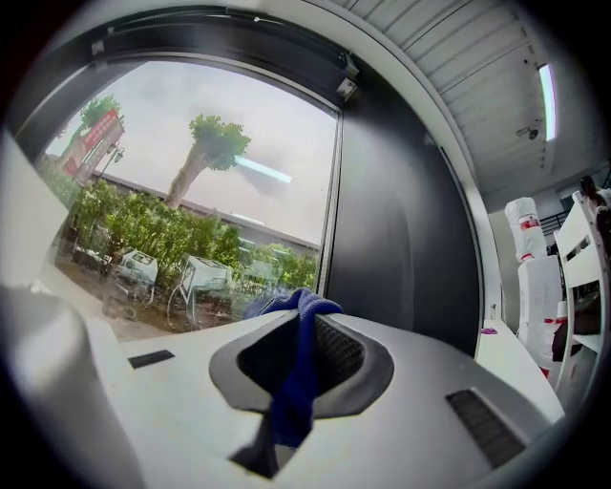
(1) When you look at this picture and think about how far things are from the camera, which would you say is nearer, the surface at (176, 199) or the surface at (409, 293)?
Solution: The surface at (409, 293)
(2) Based on this photo, what's the distance between the surface at (409, 293) and the surface at (176, 199)?
Solution: 0.232 metres
(3) Report the depth value at the surface at (215, 182).
Solution: 0.142 metres
(4) What's the distance from my viewpoint to the surface at (201, 233)?
Solution: 0.129 metres
(5) how far away is the surface at (269, 116) from the camera in this shot
Solution: 0.197 metres
